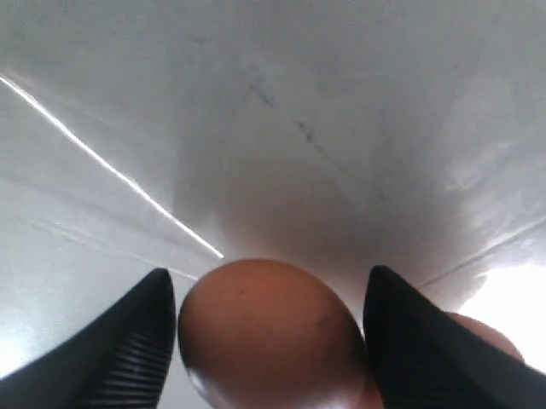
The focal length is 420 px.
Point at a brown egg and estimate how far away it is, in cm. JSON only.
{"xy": [271, 341], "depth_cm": 9.9}
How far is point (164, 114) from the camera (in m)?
0.100
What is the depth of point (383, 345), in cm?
10.4
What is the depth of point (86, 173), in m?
0.116
